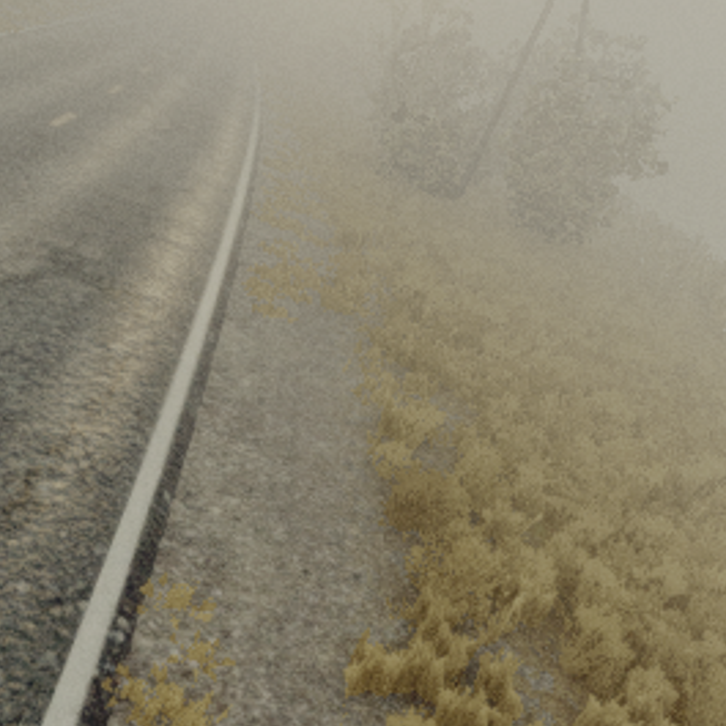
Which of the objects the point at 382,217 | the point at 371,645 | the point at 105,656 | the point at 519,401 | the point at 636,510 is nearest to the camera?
the point at 105,656

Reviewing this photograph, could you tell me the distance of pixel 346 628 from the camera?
286 inches

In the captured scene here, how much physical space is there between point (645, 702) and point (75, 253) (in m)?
8.83

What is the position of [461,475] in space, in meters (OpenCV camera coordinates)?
(1.11, 1.17, 9.45)

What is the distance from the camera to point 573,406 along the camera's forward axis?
41.6 feet

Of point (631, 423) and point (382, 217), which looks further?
point (382, 217)

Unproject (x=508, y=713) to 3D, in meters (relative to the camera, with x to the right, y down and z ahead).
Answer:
(1.08, 2.46, 6.40)

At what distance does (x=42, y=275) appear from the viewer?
439 inches

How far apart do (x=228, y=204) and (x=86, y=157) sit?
2.56 metres

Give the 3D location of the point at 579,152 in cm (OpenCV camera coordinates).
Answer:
(653, -635, 2514)

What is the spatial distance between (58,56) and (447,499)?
22099 mm

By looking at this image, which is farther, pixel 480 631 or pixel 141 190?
pixel 141 190

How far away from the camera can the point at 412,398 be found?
38.6 feet

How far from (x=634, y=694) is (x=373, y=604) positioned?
7.38 ft

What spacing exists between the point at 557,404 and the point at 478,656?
6221 millimetres

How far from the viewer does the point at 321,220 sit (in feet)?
64.9

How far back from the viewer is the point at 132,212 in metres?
14.7

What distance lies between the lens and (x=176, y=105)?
25.4 meters

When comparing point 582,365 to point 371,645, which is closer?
point 371,645

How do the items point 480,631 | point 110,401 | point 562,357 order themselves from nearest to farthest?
point 480,631, point 110,401, point 562,357

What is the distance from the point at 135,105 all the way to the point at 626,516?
17783 mm

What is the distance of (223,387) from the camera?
10.4 meters

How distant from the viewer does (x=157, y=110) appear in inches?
928
